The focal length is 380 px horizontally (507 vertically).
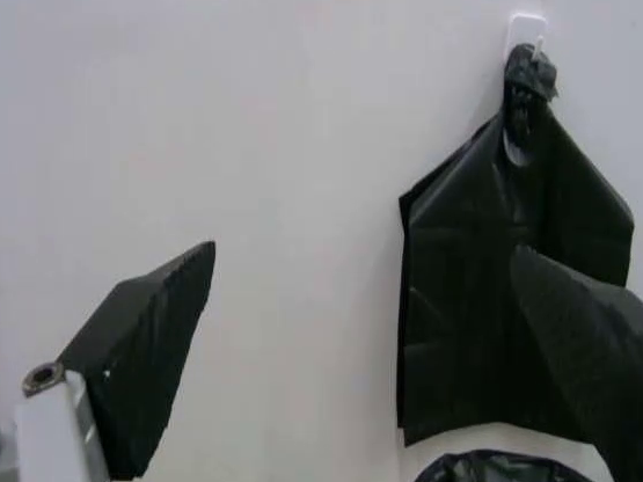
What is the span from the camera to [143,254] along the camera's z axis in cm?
54.4

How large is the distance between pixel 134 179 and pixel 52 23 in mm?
174

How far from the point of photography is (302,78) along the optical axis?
504 millimetres

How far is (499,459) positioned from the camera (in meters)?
0.404

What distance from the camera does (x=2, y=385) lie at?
22.82 inches

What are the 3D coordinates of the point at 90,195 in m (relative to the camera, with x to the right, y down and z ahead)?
(-0.322, -0.048, 0.531)

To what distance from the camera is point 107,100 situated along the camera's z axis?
510 millimetres

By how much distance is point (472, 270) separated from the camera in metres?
0.514

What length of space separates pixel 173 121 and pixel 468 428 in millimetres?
560

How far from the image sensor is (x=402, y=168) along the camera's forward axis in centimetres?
52.2

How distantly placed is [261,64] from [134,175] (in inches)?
8.26

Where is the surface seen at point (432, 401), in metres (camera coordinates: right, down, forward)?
(0.163, 0.175, 0.537)

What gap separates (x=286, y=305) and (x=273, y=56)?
25.9 centimetres

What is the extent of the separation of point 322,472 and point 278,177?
0.360 meters

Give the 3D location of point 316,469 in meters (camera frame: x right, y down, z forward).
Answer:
(-0.007, 0.278, 0.599)

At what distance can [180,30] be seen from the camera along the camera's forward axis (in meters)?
0.496

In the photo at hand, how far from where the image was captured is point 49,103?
20.15 inches

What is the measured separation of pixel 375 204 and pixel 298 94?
0.507 feet
